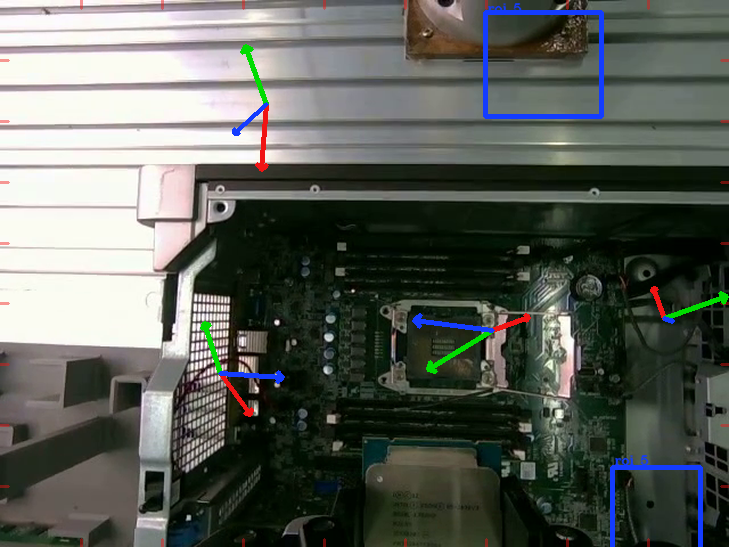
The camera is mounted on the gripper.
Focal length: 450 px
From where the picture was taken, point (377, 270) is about 14.2 in away.
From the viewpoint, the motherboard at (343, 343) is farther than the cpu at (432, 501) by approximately 8.7 in.
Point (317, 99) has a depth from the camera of 15.7 in.
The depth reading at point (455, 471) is 5.8 in.
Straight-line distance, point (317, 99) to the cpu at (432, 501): 13.7 in.
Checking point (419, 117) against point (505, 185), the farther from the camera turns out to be point (419, 117).
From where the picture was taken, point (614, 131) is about 15.0 in away.
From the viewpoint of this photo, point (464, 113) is 15.4 in away.
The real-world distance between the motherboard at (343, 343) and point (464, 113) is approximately 8.8 in.
